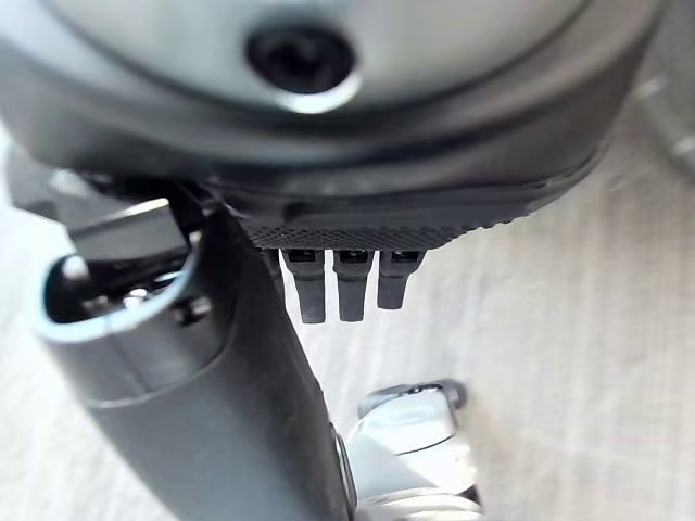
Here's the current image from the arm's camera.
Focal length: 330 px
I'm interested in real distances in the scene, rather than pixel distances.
As the crow flies, pixel (127, 357) to pixel (565, 163) is 0.08 meters.
Looking through the camera, pixel (565, 163) is about 0.06 meters away.
When pixel (219, 419) and pixel (401, 268) are compared by distance to the camera, the closer is pixel (219, 419).
The distance from the camera to pixel (535, 152) is 0.06 meters.
